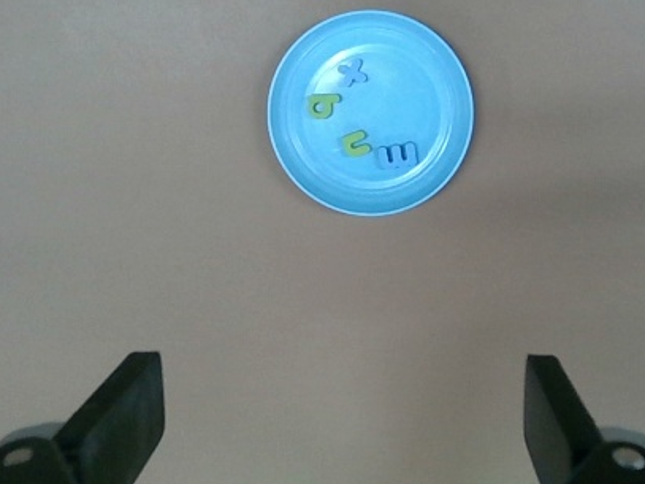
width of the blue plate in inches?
8
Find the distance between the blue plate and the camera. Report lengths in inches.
24
